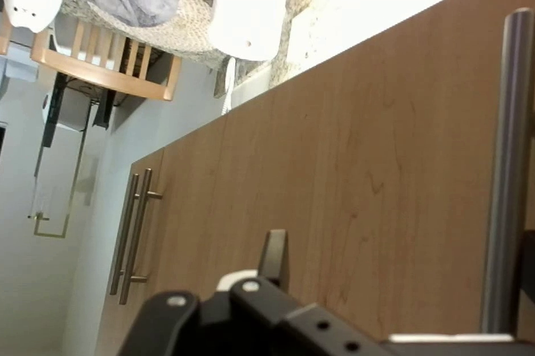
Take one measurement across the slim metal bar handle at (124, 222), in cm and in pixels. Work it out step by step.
Actual size ≈ 21.2 cm
Edge pixels: (113, 294), (133, 174)
Size in pixels = √((133 - 113)² + (294 - 174)²) = 122 px
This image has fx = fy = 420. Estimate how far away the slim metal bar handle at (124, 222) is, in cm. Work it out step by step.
Depth = focal length × actual size / size in pixels = 420 × 21.2 / 122 = 73.0 cm
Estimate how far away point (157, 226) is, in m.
0.635
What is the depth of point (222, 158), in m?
0.459
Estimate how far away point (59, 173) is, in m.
3.724
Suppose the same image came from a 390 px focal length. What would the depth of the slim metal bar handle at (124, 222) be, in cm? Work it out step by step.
Depth = focal length × actual size / size in pixels = 390 × 21.2 / 122 = 67.8 cm
